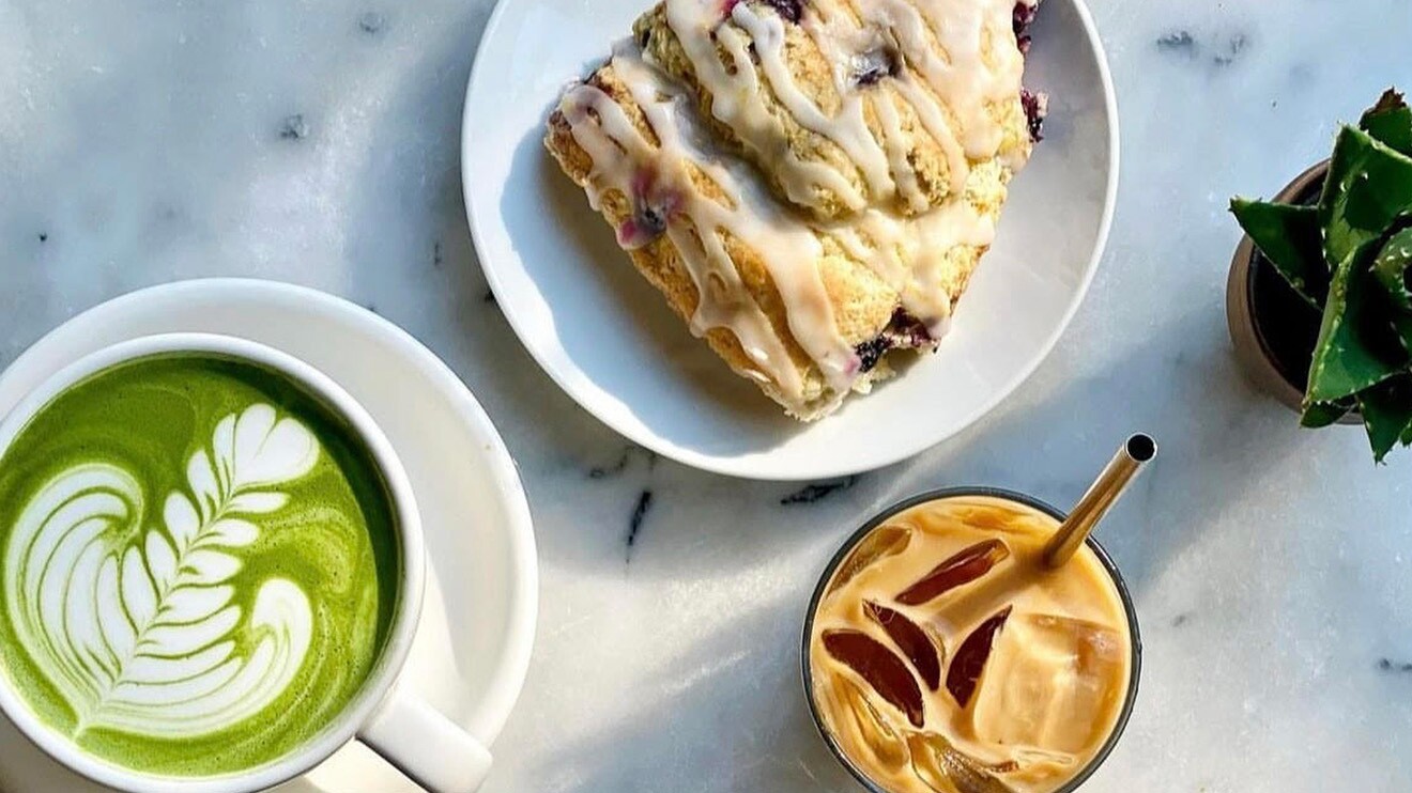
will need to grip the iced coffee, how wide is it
From the image, the width of the iced coffee is estimated at 81 mm.

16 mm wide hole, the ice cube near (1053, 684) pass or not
no

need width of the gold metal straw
The gold metal straw measures 6 mm across.

